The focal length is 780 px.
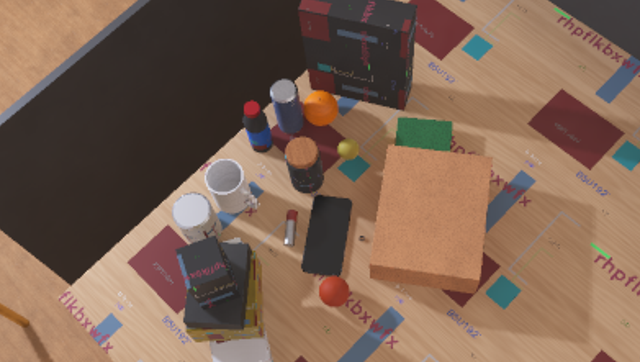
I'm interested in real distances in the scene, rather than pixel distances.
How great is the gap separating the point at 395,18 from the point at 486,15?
395 mm

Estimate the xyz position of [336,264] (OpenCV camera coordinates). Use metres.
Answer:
(0.031, 0.157, 1.463)

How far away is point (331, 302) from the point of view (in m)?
1.40

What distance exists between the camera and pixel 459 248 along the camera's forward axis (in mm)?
1379

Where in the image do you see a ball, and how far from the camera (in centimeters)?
(334, 292), 139.3 centimeters

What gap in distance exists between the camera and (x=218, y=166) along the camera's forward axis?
58.58 inches

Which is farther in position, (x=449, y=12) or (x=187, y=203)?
(x=449, y=12)

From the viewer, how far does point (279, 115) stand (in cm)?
153.0

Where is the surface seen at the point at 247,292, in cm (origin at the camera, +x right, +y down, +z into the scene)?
(-12.3, 18.9, 131.5)

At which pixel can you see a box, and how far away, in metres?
(359, 45), 1.428 metres

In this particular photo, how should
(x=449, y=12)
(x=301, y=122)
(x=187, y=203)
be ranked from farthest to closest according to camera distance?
(x=449, y=12), (x=301, y=122), (x=187, y=203)

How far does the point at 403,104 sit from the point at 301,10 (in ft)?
1.02

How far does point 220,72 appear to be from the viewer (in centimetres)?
200.7

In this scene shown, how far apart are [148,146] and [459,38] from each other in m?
0.82

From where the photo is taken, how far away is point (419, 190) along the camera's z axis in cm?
143.0

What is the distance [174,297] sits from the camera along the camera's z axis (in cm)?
146.8

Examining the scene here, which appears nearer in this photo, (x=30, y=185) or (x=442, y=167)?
(x=442, y=167)

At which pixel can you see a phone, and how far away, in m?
(326, 236), 1.488 m

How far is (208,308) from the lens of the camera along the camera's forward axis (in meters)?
1.27

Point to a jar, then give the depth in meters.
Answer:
[305, 164], 1.421 meters

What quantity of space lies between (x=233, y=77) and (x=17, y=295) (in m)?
1.03
